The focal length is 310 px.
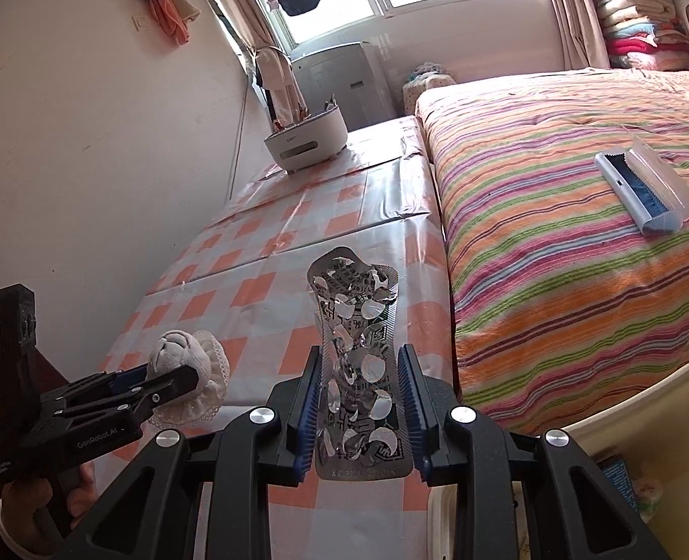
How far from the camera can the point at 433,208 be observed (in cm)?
39.7

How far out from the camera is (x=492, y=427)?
0.068m

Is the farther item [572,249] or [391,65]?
[391,65]

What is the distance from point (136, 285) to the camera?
73.3 centimetres

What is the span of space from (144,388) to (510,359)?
0.262 m

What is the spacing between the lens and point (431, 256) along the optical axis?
1.030ft

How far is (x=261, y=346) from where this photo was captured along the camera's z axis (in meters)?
0.302

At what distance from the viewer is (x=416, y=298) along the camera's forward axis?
269mm

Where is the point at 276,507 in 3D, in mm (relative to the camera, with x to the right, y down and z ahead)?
(-47, 150, 164)

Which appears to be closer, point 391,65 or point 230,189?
point 230,189

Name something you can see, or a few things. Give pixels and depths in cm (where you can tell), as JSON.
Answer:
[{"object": "emptied pill blister pack", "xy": [356, 354], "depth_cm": 10.4}, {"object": "blue-and-clear case", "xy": [644, 190]}, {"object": "striped bed", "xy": [588, 200], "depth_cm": 25.5}, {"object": "cream bin", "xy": [665, 456]}]

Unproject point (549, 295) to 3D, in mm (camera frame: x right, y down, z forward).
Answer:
(161, 12, 209)

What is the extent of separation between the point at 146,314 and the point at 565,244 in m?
0.637

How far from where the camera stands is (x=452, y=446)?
66 millimetres

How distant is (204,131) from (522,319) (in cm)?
126.0

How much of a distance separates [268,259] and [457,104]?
770mm

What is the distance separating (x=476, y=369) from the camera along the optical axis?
0.740ft

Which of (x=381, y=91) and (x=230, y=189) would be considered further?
(x=381, y=91)
